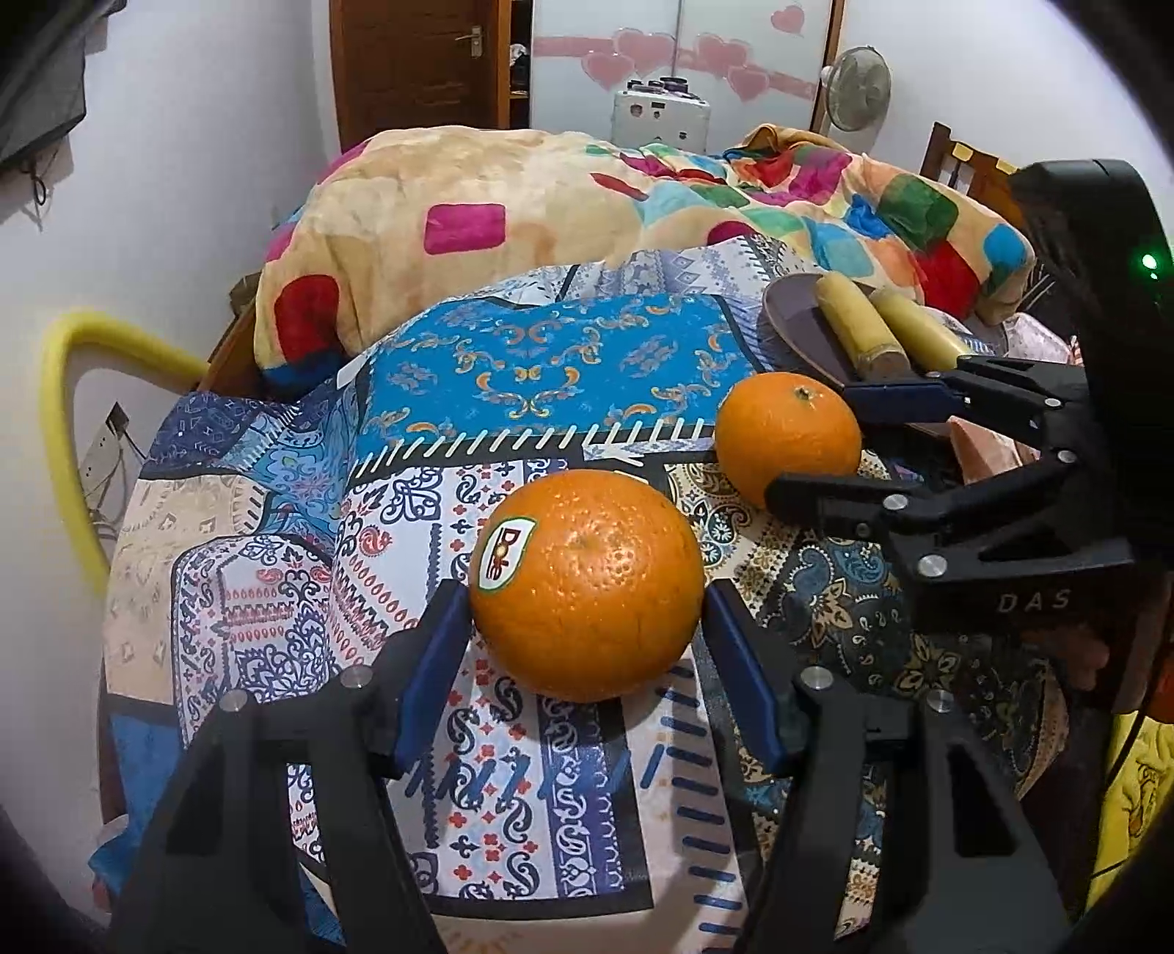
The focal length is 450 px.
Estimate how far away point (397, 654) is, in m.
0.08
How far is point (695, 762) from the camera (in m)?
0.11
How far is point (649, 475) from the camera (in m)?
0.19
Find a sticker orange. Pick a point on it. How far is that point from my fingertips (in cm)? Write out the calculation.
Where the fingertips would meet: pixel (587, 591), depth ≈ 13.1 cm
Sticker orange: pixel (585, 584), depth ≈ 9.3 cm
Forward = object depth − fingertip depth = 9.3 − 13.1 = -3.8 cm
Right of the fingertips ≈ 0.0 cm
Down from the fingertips ≈ -1.1 cm
Distance = √(forward² + right² + down²) = √((-3.8)² + 0.0² + (-1.1)²) = 4.0 cm
